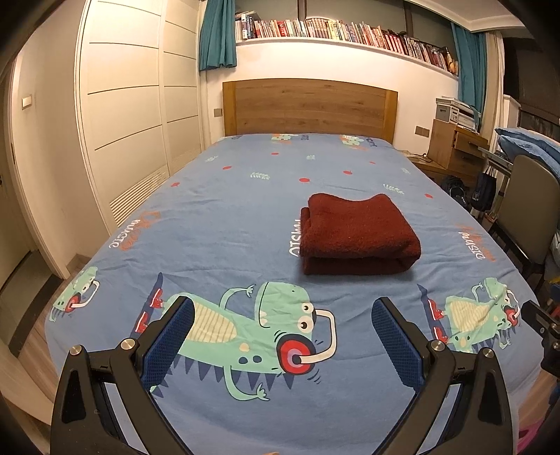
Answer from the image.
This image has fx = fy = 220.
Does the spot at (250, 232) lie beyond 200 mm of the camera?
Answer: Yes
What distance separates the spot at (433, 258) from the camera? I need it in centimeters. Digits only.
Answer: 37.4
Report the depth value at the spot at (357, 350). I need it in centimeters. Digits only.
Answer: 23.7
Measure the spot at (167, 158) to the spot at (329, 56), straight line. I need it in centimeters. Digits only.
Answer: 159.0
